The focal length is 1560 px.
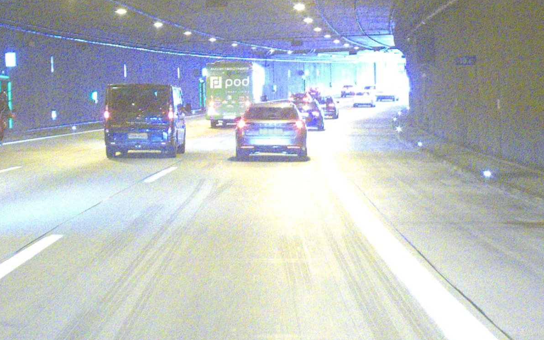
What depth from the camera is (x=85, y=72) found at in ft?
243

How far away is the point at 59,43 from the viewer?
223 ft

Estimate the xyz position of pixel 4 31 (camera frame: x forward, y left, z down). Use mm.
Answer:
(57683, 9904, -5085)

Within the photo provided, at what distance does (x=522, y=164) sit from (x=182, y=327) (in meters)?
23.2

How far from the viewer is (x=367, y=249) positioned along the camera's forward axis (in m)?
16.0

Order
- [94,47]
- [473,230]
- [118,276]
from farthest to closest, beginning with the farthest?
[94,47], [473,230], [118,276]

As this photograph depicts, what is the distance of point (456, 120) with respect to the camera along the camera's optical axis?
51191 millimetres

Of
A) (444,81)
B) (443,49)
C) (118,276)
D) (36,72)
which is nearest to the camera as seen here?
(118,276)

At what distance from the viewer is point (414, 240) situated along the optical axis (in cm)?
1731

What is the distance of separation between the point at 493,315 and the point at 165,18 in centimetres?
5807

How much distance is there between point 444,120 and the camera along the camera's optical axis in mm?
57020

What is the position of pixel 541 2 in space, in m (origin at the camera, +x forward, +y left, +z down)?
(29.83, -5.14, -3.17)

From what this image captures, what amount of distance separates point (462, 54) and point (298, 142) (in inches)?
394

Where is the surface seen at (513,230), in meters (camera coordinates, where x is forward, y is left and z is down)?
(18.65, -2.87, 0.72)

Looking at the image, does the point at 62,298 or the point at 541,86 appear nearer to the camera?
the point at 62,298

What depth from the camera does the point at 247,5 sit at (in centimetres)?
6152

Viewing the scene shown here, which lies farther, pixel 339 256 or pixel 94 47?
pixel 94 47

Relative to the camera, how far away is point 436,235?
59.0 ft

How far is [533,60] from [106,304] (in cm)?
2117

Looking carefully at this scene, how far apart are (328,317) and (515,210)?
38.2 ft

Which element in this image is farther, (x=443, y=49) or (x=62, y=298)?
(x=443, y=49)

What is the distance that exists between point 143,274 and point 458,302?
3.09 m

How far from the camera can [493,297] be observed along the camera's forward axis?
1236cm
